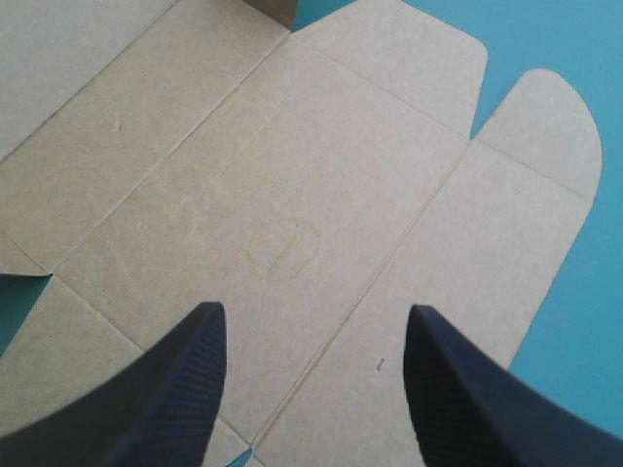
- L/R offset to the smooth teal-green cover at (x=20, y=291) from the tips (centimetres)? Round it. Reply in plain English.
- The lateral move that lines the hand up with the smooth teal-green cover at (x=20, y=291) is 20 cm left.
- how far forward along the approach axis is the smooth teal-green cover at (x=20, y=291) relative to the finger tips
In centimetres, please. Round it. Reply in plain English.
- Depth-wise, along the approach, the smooth teal-green cover at (x=20, y=291) lies in front of the fingers by 18 cm.
